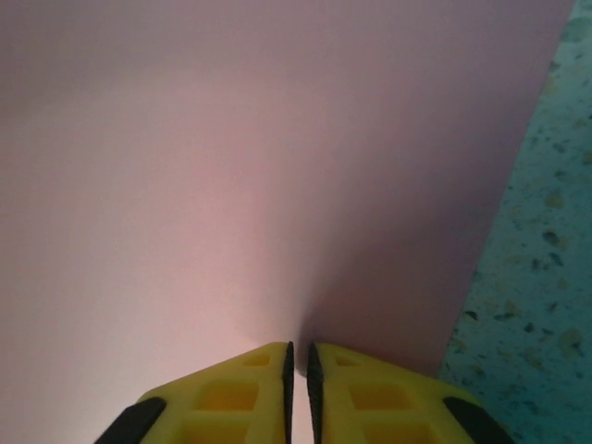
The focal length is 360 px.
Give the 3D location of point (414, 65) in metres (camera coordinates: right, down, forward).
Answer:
(0.022, -0.030, 0.066)

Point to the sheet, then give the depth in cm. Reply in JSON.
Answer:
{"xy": [231, 166], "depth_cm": 9.2}

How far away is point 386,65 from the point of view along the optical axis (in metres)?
0.069

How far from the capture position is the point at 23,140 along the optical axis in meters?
0.137

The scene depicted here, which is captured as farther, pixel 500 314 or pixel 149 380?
pixel 149 380

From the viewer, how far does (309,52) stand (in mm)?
75

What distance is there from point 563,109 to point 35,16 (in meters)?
0.149

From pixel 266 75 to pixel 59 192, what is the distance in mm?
97

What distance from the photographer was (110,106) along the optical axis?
0.109 meters

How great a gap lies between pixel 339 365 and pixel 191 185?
61 mm

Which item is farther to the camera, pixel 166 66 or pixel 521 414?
pixel 166 66

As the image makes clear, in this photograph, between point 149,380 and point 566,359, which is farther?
point 149,380

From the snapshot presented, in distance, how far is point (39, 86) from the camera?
4.97 inches

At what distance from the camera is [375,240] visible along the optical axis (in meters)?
0.078

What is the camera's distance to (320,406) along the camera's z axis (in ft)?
0.259

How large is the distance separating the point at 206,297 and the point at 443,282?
2.61 inches

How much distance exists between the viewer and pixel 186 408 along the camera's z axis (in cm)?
6.1

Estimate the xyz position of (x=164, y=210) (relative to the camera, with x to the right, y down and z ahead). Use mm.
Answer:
(-39, -5, 107)
